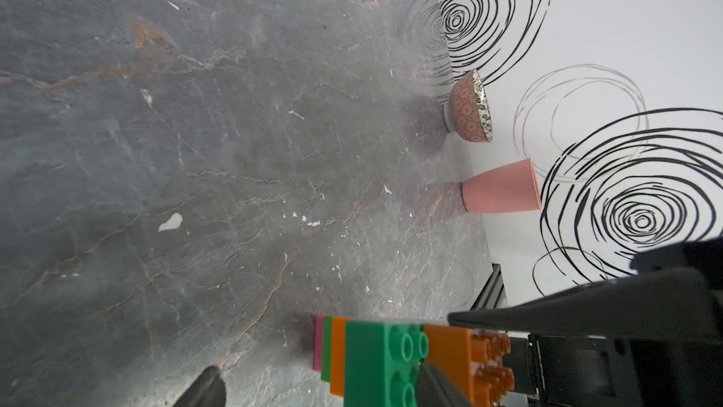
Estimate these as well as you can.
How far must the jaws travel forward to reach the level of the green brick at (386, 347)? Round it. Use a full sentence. To be level with the green brick at (386, 347), the gripper must still advance 2 centimetres.
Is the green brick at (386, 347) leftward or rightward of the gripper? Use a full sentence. For alignment with the green brick at (386, 347), the direction of travel is right.
